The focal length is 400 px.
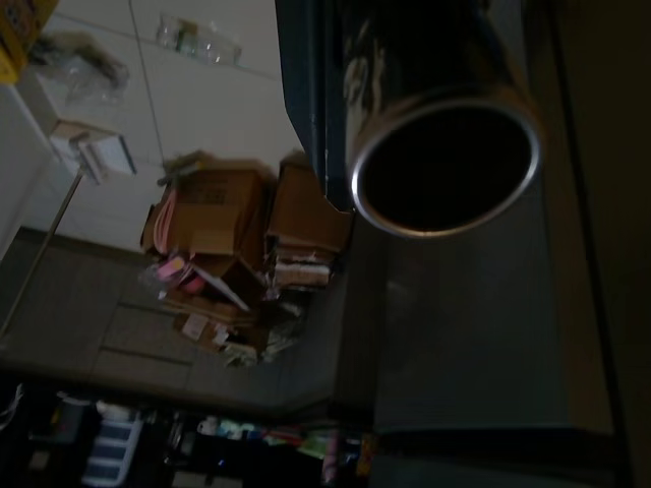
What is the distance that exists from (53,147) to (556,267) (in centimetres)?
151.7

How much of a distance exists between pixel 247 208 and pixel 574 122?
1011 millimetres

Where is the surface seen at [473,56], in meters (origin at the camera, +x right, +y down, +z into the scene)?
(0.029, -0.039, 0.078)

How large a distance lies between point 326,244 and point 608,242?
2.815 ft

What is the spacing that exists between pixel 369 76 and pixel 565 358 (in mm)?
397

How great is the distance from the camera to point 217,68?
1.06 metres

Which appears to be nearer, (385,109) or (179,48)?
(385,109)

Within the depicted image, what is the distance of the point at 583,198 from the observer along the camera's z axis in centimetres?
47.1

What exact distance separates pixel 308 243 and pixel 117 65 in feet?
2.38

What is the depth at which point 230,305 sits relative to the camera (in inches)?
55.92

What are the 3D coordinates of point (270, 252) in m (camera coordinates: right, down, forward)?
(-0.173, -0.002, 1.288)

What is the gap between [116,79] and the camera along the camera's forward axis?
1108 mm

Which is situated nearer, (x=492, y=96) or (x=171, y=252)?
(x=492, y=96)

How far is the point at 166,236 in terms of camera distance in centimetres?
132.2

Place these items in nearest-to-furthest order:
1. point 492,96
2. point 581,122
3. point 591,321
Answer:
1. point 492,96
2. point 591,321
3. point 581,122

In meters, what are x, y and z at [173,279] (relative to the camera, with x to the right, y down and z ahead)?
(-0.508, 0.086, 1.355)

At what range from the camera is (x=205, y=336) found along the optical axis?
4.763ft

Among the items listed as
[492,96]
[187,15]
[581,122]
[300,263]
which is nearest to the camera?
[492,96]

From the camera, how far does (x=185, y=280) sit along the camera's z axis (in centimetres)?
145.0

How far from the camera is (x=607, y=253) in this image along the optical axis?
44.6cm

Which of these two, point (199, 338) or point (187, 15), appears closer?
point (187, 15)

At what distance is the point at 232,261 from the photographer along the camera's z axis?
1.30 meters

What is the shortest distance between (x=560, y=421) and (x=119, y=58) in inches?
48.83
